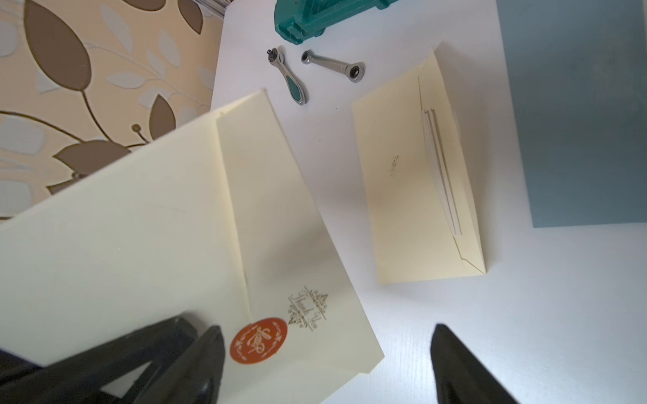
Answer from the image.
### Which object, the envelope located at x=137, y=234 or the round orange seal located at x=258, y=341, has more distance to the camera?
the round orange seal

### Order the spot at pixel x=553, y=164 and the spot at pixel x=13, y=84 by distance to the camera: which is closest?
the spot at pixel x=553, y=164

### Hey, which is nearer the camera, the spot at pixel x=459, y=364 or the spot at pixel x=298, y=278?
the spot at pixel x=459, y=364

### Need depth of the spot at pixel x=600, y=64 from the camera. Give it in cm.
20 centimetres

### Can you estimate how far the envelope located at x=137, y=234 is from the round orange seal located at x=258, y=341? Give it in cm.
9 centimetres

### depth from camera for the spot at pixel x=19, y=43
Give it in cm.
48 centimetres

